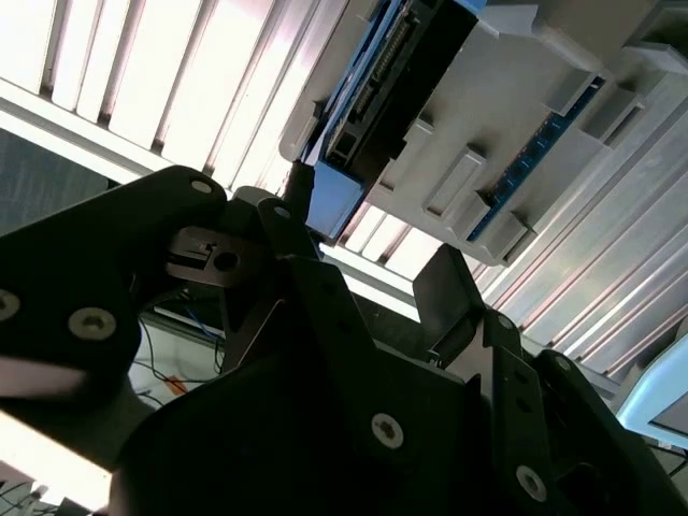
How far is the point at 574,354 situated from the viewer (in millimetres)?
421

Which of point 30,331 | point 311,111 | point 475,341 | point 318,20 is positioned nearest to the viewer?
point 30,331

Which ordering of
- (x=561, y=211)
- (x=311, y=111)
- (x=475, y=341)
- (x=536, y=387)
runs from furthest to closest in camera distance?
(x=561, y=211) > (x=311, y=111) > (x=475, y=341) > (x=536, y=387)

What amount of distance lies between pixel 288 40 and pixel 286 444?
27.3 cm

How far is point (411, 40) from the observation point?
141 mm

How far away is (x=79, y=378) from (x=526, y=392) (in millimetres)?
82

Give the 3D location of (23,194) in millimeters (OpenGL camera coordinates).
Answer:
(-935, 181, -1231)

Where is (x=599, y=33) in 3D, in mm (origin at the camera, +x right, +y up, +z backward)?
(90, 78, -148)

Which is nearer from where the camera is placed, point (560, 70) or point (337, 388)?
point (337, 388)

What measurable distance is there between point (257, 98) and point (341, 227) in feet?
0.553

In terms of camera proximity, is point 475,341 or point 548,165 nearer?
point 475,341

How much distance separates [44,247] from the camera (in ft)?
0.230

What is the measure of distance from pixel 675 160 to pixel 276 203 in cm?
34.4

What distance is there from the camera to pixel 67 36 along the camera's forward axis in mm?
274

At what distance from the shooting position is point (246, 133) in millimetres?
308

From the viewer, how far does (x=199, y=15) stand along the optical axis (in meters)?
0.269

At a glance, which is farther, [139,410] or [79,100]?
[79,100]

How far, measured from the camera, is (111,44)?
27.7cm

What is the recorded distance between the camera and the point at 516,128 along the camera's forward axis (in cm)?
30.0

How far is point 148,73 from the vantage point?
0.287 m

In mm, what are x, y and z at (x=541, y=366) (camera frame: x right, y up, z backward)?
(55, -30, -116)

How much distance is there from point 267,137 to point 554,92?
201mm

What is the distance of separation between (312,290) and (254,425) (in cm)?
2.9
